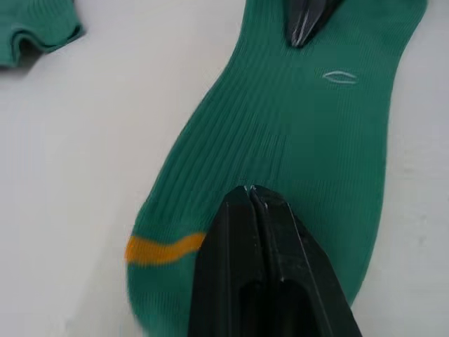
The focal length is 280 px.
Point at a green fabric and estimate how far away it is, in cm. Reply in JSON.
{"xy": [289, 126], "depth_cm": 11.6}
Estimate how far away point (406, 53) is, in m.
0.13
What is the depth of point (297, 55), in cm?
13.6
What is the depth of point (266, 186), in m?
0.10
